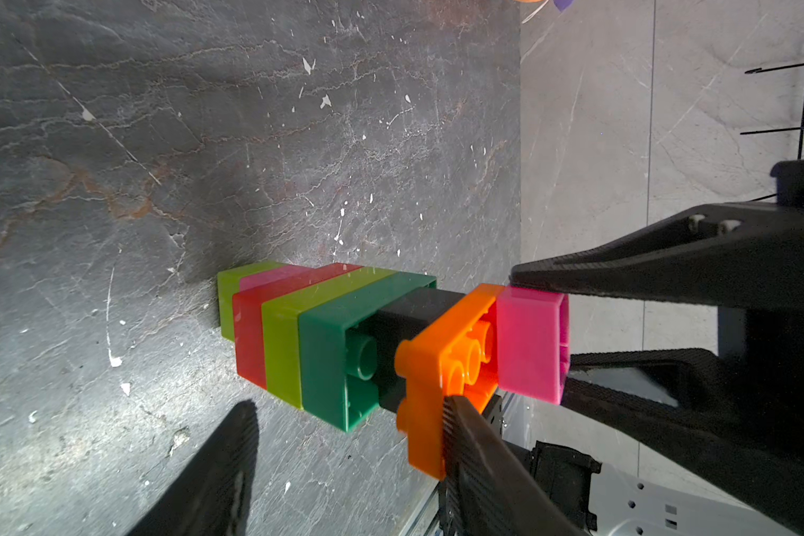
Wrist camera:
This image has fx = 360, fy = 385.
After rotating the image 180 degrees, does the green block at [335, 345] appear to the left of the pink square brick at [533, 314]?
no

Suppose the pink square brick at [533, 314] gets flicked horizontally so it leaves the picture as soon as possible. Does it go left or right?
right

